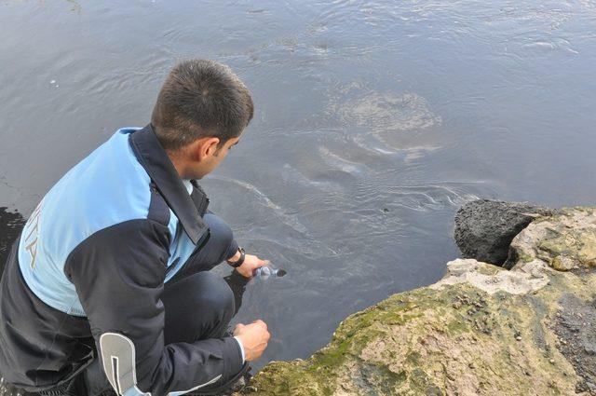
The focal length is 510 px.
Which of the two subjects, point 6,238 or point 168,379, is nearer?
point 168,379

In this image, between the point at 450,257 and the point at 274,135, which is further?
the point at 274,135

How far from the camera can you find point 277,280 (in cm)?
352

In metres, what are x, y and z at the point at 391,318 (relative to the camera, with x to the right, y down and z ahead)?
(0.46, 0.60, 2.53)

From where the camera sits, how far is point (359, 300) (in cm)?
339

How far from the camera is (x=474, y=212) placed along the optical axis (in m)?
3.75

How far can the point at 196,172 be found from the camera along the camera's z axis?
216 centimetres

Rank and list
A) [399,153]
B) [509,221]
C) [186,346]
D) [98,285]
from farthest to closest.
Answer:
[399,153] > [509,221] > [186,346] > [98,285]

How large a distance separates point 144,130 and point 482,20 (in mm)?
5403

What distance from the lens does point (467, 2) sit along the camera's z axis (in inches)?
261

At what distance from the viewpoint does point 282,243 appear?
12.3ft

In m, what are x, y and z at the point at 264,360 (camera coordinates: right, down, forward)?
(-0.20, 0.97, 3.06)

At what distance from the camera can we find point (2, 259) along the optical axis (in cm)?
360

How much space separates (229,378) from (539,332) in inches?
59.9

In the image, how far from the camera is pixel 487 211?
12.1 feet

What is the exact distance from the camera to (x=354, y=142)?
459 centimetres

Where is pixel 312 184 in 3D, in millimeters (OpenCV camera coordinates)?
(119, -107, 4203)

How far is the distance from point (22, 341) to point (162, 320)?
2.19ft

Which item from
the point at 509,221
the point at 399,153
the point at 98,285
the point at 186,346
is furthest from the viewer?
the point at 399,153

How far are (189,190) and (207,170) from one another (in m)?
0.13

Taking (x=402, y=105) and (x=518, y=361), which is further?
(x=402, y=105)

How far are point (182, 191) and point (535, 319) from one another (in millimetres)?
1834

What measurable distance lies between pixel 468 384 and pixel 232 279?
5.83ft
